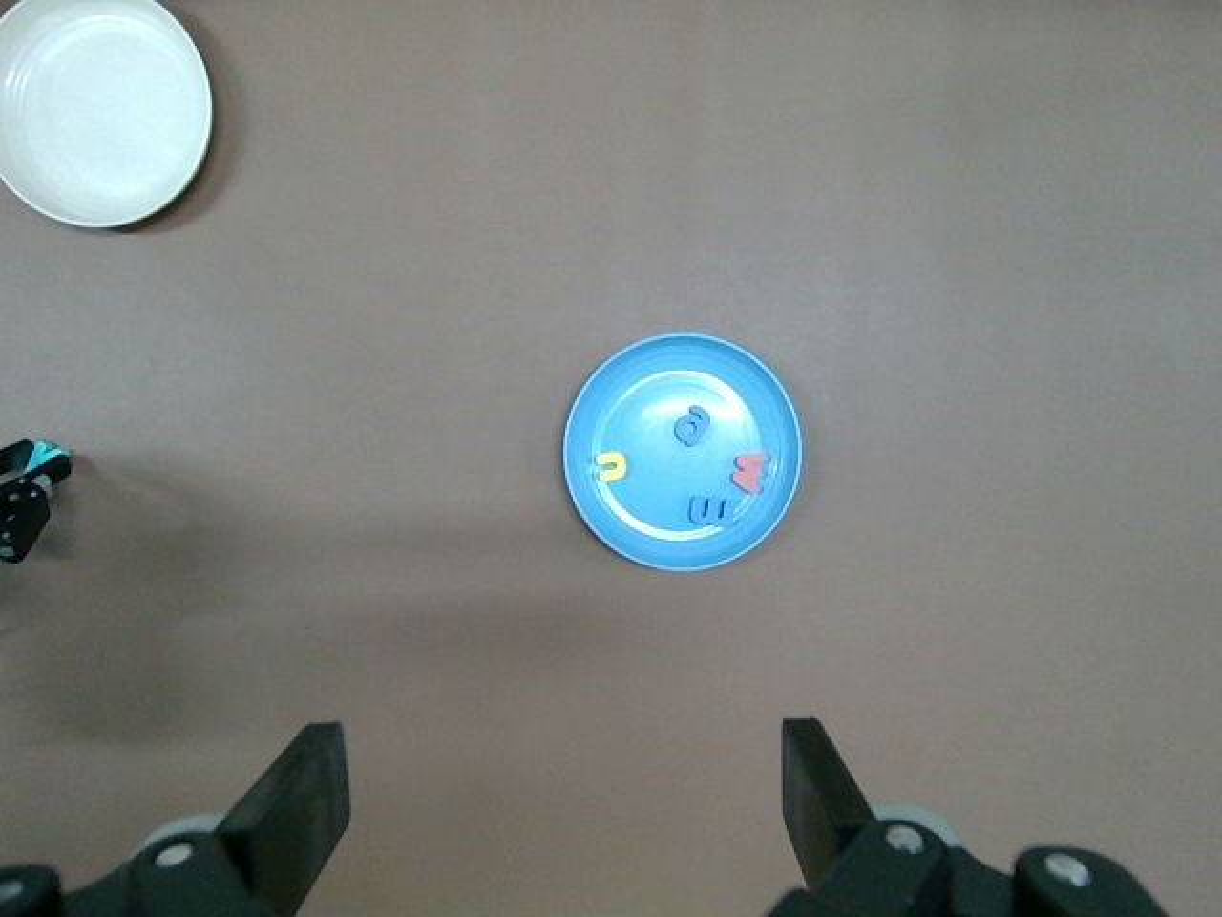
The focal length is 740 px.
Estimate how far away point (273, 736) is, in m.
0.656
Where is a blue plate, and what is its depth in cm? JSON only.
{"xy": [680, 434], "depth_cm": 63.0}
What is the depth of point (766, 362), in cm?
63.2
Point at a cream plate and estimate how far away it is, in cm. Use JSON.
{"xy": [104, 96], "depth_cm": 62.4}
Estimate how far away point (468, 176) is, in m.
0.630
